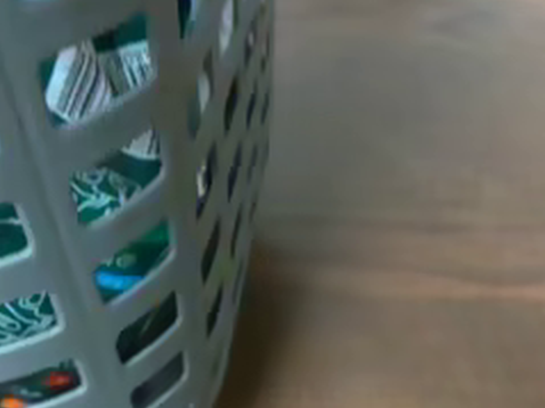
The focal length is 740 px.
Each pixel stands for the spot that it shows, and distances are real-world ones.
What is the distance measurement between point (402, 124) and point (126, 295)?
279 mm

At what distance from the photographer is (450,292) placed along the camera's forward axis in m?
0.311

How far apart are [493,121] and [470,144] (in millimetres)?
28

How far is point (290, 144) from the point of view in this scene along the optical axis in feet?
1.343

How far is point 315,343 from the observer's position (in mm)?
297

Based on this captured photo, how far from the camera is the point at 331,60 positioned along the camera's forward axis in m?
0.480

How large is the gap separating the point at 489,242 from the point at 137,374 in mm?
201

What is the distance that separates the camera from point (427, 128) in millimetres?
412

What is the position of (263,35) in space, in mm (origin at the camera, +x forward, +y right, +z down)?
(285, -2, -61)

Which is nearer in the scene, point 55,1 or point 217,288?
point 55,1

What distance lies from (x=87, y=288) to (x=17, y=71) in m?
0.051

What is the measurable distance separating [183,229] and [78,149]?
4.4 cm

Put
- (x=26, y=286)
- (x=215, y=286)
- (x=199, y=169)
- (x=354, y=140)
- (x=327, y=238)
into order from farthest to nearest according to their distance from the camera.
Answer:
(x=354, y=140) → (x=327, y=238) → (x=215, y=286) → (x=199, y=169) → (x=26, y=286)

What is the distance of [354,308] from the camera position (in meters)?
0.310

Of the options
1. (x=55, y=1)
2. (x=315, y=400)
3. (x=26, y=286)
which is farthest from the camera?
(x=315, y=400)

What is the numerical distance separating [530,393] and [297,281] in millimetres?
112

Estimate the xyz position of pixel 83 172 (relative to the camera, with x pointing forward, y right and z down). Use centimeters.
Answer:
(14.1, -3.3, -0.5)

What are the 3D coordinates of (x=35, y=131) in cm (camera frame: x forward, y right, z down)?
(12.7, -3.6, -1.1)

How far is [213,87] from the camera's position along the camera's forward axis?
7.32 inches

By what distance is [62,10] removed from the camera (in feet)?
0.393

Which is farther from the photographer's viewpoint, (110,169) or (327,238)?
(327,238)

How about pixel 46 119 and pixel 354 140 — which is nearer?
pixel 46 119

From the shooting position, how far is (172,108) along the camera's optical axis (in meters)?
0.152
